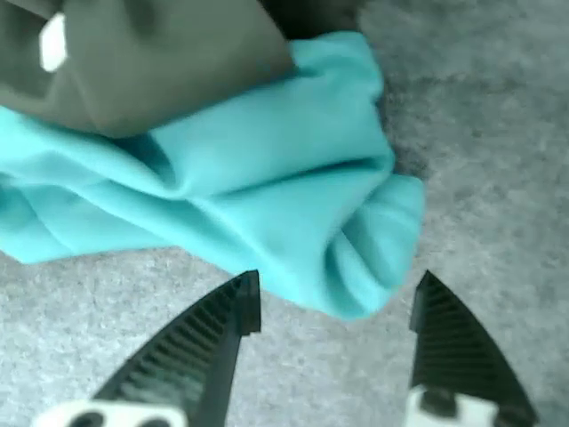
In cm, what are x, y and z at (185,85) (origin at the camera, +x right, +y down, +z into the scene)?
(-3.0, -4.0, 12.6)

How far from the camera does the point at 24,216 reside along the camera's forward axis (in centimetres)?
18.3

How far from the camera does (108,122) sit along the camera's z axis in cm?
12.9

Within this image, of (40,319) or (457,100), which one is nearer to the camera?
(457,100)

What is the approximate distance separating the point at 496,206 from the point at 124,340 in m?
0.196

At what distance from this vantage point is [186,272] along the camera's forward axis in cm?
20.1

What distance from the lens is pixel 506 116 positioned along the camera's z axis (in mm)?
168

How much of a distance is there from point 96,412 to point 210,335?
3.1cm

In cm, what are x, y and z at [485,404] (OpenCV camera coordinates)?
(3.8, 3.6, 7.5)

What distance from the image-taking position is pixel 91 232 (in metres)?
0.185

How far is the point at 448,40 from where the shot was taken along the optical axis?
161 mm

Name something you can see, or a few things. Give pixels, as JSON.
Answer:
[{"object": "teal shirt", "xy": [266, 177]}]

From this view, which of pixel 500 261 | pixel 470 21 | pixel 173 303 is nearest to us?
pixel 470 21

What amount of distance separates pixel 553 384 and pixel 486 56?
0.541 ft

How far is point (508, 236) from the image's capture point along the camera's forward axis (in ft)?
0.598

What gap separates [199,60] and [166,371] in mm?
88

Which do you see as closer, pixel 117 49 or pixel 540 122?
pixel 117 49

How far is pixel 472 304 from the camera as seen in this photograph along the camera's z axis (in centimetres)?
19.3
